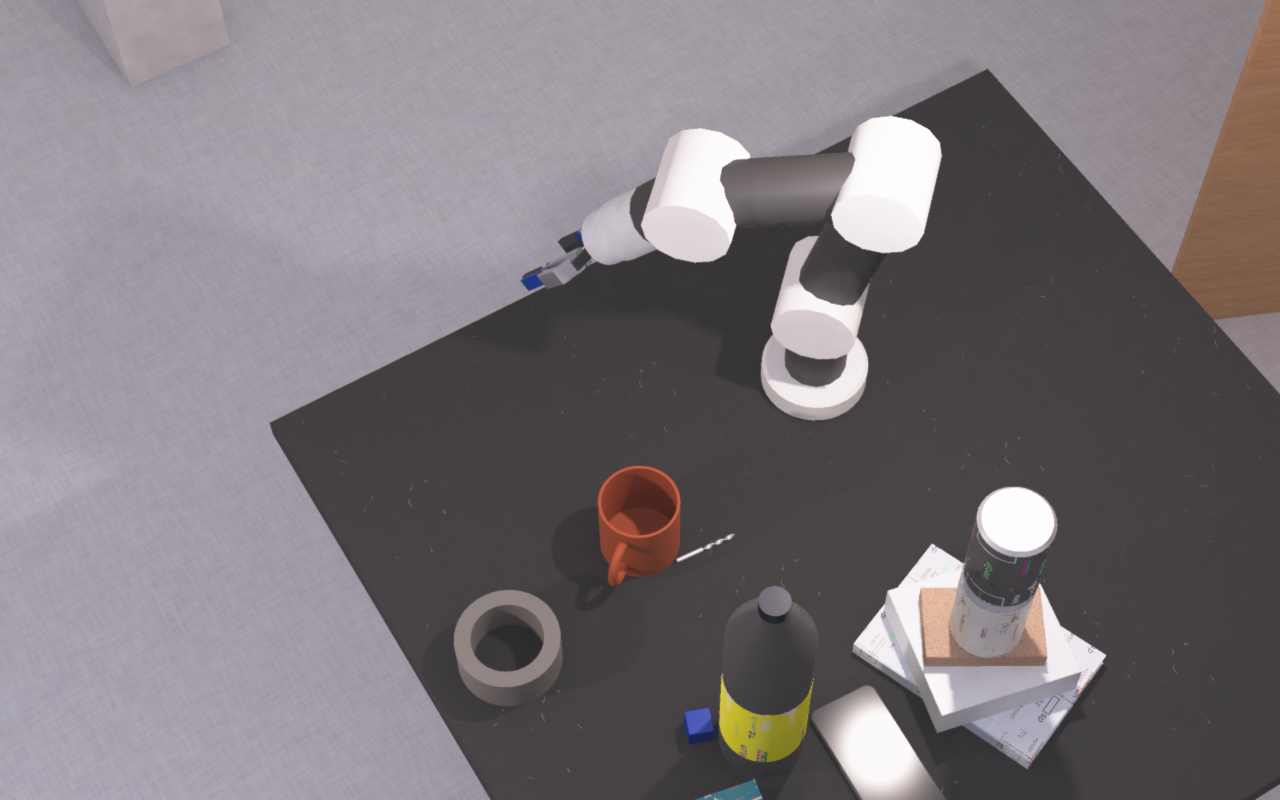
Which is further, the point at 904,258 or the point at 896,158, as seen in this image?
the point at 904,258

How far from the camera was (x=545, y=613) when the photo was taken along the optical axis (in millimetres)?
2216

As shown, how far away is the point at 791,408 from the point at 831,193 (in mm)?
369

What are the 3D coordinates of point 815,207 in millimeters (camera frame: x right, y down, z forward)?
(171, -187, 2085)

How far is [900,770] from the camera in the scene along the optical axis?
7.101 ft

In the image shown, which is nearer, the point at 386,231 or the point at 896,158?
the point at 896,158

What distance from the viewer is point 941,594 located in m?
2.180

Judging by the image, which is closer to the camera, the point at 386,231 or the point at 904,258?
the point at 904,258

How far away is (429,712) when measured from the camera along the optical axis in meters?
2.976

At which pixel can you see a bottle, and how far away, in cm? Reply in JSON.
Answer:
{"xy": [766, 683], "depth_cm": 197.7}

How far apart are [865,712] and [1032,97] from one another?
163.2 centimetres

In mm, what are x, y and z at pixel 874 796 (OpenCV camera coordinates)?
(235, 398, 2150)

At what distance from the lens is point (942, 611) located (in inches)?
85.44

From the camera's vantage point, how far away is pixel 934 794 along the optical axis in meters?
2.151

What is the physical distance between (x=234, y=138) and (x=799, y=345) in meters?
1.531

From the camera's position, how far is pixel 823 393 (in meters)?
2.370

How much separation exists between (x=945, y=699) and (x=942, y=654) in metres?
0.045

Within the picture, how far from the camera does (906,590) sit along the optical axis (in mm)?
2209
